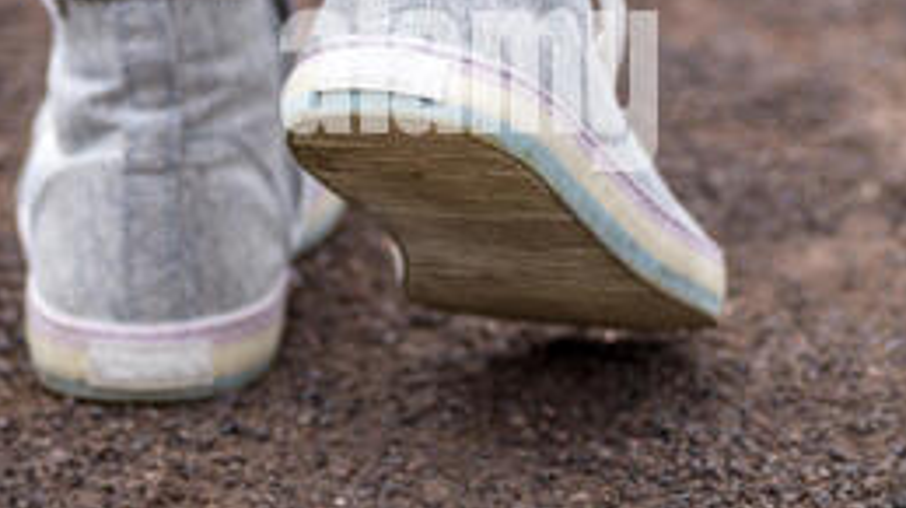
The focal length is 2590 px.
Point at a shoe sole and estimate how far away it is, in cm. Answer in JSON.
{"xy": [494, 197], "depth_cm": 85.0}
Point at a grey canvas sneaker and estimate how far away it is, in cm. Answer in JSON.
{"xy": [480, 47], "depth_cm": 84.1}
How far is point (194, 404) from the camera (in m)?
0.995
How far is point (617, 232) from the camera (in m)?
0.882
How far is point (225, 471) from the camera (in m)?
0.956
